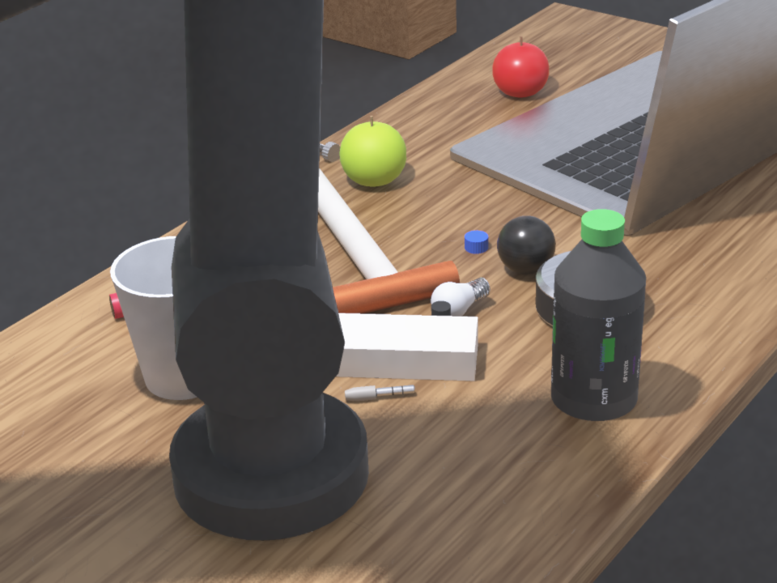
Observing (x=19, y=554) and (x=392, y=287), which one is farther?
(x=392, y=287)

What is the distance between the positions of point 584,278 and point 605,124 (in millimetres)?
480

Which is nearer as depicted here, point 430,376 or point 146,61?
point 430,376

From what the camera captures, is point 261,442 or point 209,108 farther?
point 261,442

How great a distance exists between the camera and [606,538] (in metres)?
0.959

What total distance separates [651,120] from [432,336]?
274 millimetres

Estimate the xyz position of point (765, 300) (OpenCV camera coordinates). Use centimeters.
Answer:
(31.1, 0.8, 119.3)

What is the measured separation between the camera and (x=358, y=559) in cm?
94.7

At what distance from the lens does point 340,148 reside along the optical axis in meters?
1.377

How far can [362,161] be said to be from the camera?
1351mm

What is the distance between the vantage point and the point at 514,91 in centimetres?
152.5

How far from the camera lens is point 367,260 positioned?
122.6 cm

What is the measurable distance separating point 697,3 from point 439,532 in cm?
280.3

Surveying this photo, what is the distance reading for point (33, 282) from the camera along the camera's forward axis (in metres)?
2.529

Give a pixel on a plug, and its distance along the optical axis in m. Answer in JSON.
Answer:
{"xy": [375, 392], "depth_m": 1.089}

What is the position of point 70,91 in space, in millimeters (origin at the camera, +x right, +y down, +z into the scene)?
(-708, -443, 3215)

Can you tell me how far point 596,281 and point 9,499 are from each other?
1.436 ft

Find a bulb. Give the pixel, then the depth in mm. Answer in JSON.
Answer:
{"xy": [461, 295], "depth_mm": 1169}

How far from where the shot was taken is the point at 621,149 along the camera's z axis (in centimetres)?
140.6
